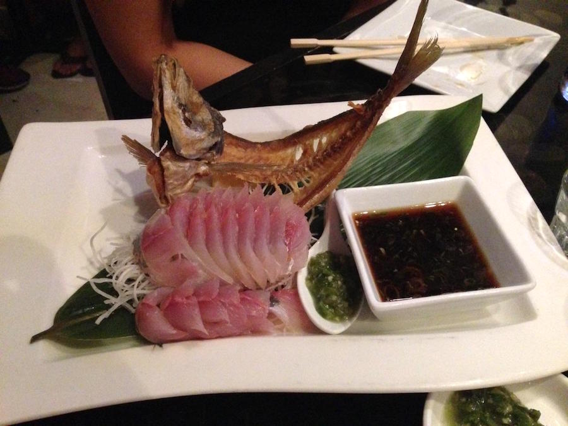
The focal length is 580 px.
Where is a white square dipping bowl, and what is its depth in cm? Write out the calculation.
Pixel: (478, 225)
Endpoints: (336, 199), (532, 288)
Apparent span = sqrt((532 - 336)^2 + (288 - 199)^2) = 215 px
Physical span ≈ 12.5 cm
Distance = focal length * physical span / apparent span = 580 * 12.5 / 215 = 33.7 cm
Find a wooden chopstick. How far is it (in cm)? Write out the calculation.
Pixel: (403, 41)
Endpoints: (289, 43), (532, 40)
Apparent span = sqrt((532 - 289)^2 + (43 - 40)^2) = 243 px
Physical span ≈ 20.7 cm
Distance = focal length * physical span / apparent span = 580 * 20.7 / 243 = 49.4 cm
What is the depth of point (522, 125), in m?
0.456
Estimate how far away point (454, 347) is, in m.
0.297
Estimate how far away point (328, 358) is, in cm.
29.5
